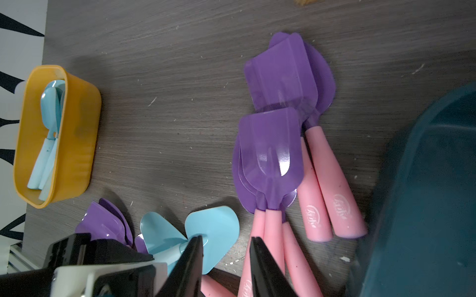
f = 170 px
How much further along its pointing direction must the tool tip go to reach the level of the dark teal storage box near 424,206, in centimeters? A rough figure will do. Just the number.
5
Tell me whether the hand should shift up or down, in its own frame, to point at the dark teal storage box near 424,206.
down
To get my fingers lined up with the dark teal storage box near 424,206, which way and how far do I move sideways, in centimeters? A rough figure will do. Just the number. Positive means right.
18
